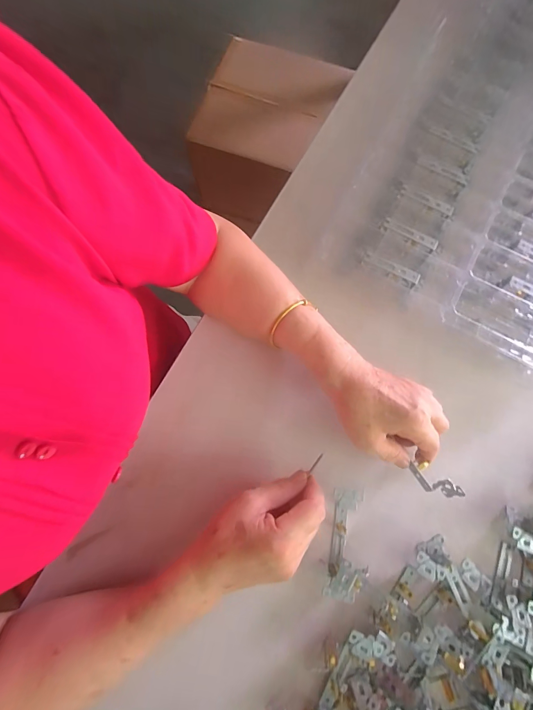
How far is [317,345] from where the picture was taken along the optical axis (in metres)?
0.33

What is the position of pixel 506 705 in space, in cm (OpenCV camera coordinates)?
(23.1, 33.8, 31.4)

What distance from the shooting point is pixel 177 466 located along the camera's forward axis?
36.8cm

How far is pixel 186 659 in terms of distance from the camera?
0.34 m

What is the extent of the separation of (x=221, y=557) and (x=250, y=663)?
0.16 m

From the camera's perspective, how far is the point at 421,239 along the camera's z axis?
0.39 metres

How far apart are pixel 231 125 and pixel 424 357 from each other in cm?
76.3

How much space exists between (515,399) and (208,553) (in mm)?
394

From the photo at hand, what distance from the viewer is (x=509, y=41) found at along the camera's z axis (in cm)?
45.9

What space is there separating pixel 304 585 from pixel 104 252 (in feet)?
1.28

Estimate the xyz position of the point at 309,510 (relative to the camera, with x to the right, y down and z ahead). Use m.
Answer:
(0.039, 0.142, 0.297)

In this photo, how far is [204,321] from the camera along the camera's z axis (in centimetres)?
40.7

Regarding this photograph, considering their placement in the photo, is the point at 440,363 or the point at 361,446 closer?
the point at 361,446

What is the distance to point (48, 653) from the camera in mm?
277

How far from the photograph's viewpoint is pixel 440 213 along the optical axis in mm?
405

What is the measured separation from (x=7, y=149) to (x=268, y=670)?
0.49 metres

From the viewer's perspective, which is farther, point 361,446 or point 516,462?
point 516,462

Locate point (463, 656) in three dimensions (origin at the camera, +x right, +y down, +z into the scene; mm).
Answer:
(191, 292, 315)

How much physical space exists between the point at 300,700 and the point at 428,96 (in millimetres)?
745

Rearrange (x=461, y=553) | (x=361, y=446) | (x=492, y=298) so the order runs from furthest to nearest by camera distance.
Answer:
(x=492, y=298)
(x=461, y=553)
(x=361, y=446)

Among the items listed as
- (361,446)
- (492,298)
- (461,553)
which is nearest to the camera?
(361,446)

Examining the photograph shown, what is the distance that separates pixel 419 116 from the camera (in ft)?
1.48
